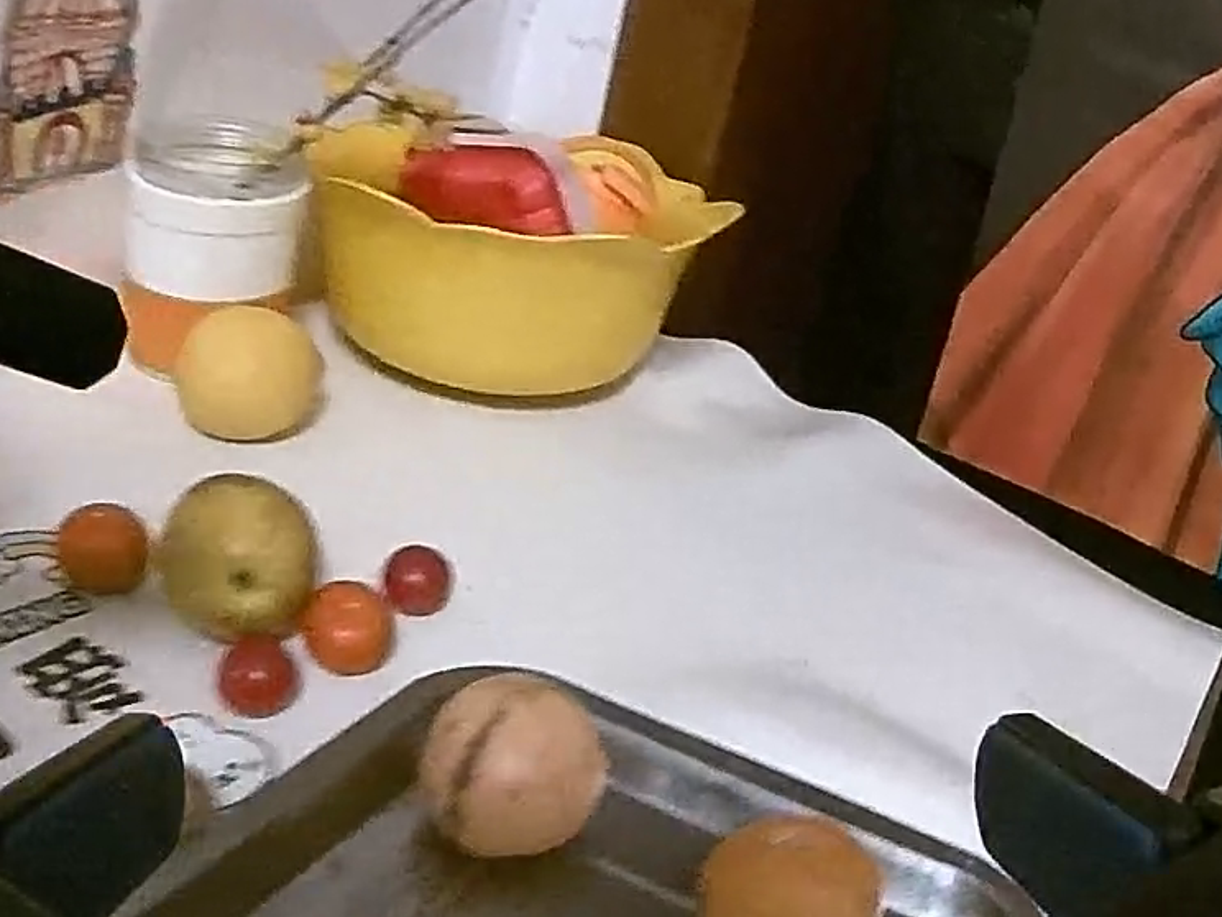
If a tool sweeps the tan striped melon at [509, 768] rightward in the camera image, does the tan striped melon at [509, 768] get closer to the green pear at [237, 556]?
No.
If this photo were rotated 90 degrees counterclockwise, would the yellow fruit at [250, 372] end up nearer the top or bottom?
Bottom.
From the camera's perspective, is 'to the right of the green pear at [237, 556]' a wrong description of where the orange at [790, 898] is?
No.
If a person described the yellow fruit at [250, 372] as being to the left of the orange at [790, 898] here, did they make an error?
No.
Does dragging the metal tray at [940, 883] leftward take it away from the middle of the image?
No.
